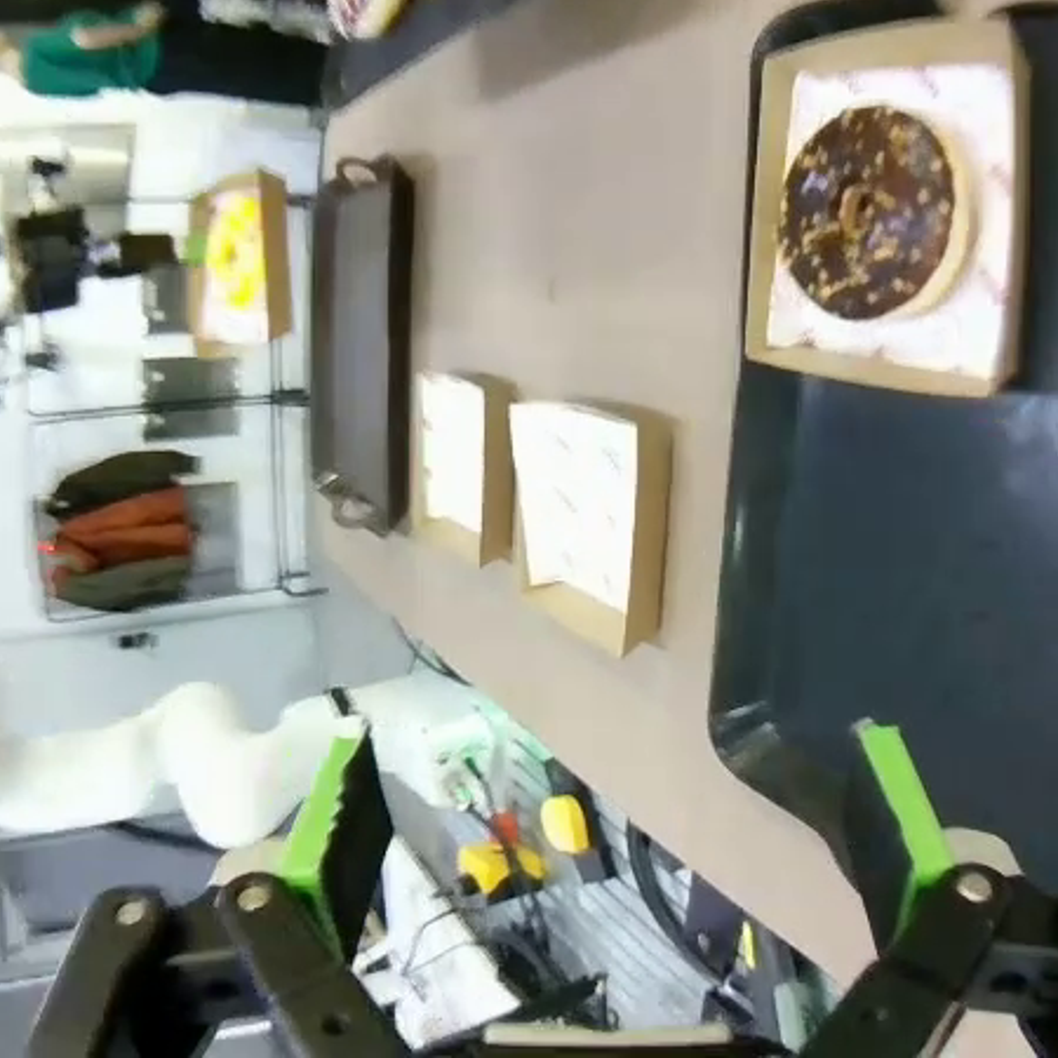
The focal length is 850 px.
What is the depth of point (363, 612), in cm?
367.5
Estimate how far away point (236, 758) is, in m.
0.89
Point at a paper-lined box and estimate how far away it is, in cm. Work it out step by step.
Location: (588, 459)
Opposite edges: (591, 405), (591, 640)
Span in the image = 640 - 405 = 235 px
Real span: about 15.3 cm
Distance = focal length * real span / span in the image = 850 * 15.3 / 235 = 55.3 cm
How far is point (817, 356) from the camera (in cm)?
35.7
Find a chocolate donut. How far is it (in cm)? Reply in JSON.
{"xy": [871, 205], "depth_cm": 31.4}
